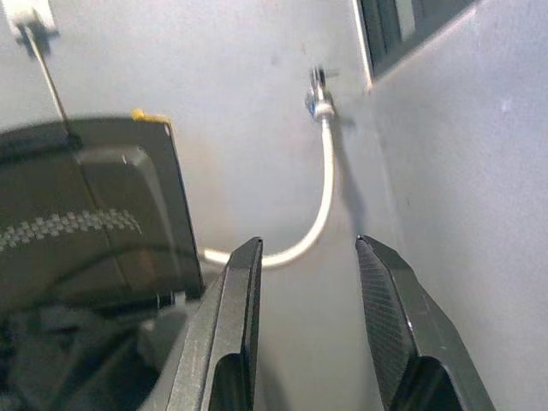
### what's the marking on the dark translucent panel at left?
A band of small light-coloured geometric shapes

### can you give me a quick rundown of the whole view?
Two dark gripper fingers reach in from the bottom of a slightly blurry view of a pale-walled corner. A white hose hangs from a metal tap on the wall, and a dark see-through lid stands open at left with dark fabric below it. Part of a dark-framed window shows at top right.

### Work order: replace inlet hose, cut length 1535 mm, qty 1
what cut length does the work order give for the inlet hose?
The work order gives a cut length of 1535 mm.

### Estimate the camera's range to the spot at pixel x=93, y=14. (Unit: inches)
23.7

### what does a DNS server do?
It translates domain names into IP addresses so computers can find each other on a network.

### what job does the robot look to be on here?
It looks like a laundry task, with the gripper near an open top-loading washing machine that has dark fabric in it.

